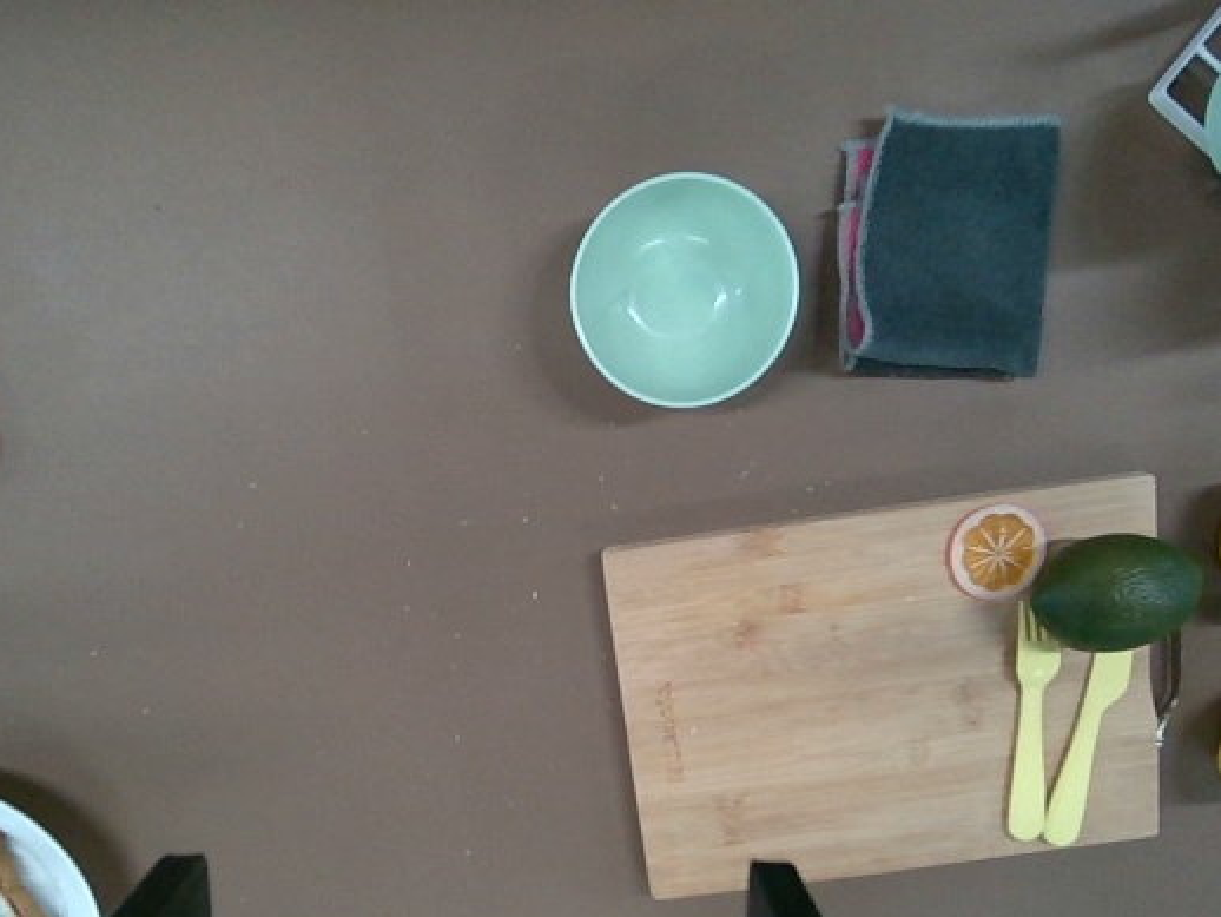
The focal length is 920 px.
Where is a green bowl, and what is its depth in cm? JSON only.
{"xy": [687, 288], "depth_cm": 51.4}
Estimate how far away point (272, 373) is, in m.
0.545
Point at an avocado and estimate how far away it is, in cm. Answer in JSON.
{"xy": [1118, 590], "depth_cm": 48.3}
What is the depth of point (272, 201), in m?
0.524
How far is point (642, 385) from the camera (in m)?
0.501
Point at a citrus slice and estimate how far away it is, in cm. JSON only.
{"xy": [995, 550], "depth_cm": 53.4}
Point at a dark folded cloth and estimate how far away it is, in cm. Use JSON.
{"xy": [948, 241], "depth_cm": 49.9}
